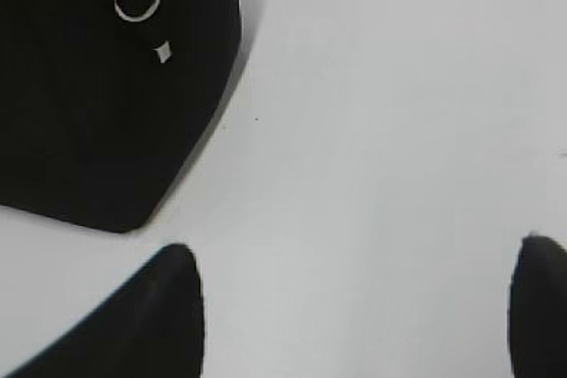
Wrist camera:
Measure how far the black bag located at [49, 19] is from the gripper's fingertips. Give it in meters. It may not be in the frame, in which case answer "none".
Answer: 0.251
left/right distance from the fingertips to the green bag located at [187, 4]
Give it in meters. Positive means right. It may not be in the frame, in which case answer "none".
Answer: none
